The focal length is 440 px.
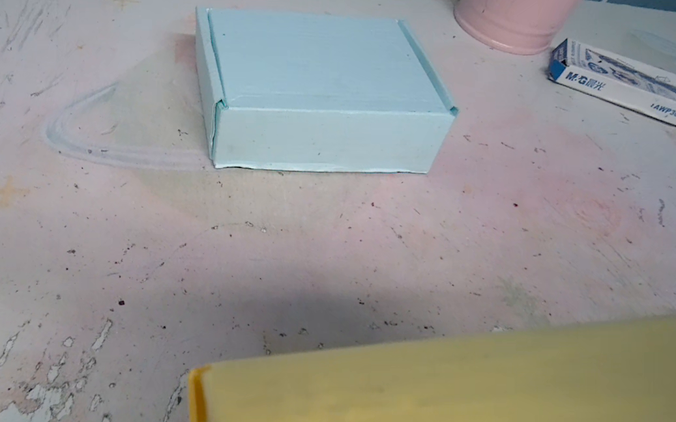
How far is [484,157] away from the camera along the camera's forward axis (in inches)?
14.78

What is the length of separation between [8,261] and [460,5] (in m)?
0.46

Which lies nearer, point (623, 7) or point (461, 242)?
point (461, 242)

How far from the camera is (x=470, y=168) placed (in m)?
0.36

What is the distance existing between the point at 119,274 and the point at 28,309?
0.158ft

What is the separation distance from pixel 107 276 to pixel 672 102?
18.57 inches

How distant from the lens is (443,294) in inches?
10.92

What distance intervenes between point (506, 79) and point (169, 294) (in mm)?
360

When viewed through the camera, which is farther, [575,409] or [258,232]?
[258,232]

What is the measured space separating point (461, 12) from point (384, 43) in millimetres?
184

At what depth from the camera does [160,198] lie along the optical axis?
0.25 metres

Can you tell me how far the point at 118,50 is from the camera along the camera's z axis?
32.9 cm

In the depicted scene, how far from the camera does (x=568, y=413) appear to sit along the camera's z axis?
0.10m

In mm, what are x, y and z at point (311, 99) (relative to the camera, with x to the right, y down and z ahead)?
(-20, -61, 285)

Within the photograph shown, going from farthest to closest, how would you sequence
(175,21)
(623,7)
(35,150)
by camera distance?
(623,7)
(175,21)
(35,150)

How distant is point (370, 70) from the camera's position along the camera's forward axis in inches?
12.77

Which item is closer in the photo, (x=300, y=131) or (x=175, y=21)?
(x=300, y=131)

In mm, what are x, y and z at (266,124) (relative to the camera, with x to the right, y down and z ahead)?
(-45, -48, 274)

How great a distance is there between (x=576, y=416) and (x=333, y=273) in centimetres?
16.8

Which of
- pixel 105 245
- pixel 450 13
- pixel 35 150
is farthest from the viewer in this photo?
pixel 450 13

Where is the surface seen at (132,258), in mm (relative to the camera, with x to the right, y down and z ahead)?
(-111, 23, 220)

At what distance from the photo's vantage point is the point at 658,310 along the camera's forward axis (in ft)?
1.07

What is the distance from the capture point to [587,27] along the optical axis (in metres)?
0.57
